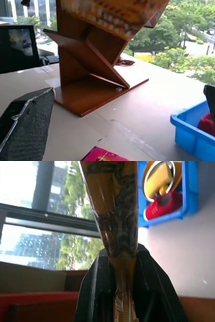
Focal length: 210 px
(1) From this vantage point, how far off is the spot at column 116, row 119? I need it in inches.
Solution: About 19.1 inches.
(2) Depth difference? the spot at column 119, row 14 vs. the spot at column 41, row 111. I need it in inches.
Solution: The gap is 12.0 inches.
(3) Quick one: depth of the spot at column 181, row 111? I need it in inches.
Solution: About 15.8 inches from the camera.
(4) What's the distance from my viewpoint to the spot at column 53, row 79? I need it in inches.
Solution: Looks like 27.9 inches.
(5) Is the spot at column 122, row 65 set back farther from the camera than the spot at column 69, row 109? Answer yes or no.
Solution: yes
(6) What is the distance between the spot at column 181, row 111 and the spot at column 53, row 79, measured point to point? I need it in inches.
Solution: Looks like 17.8 inches.
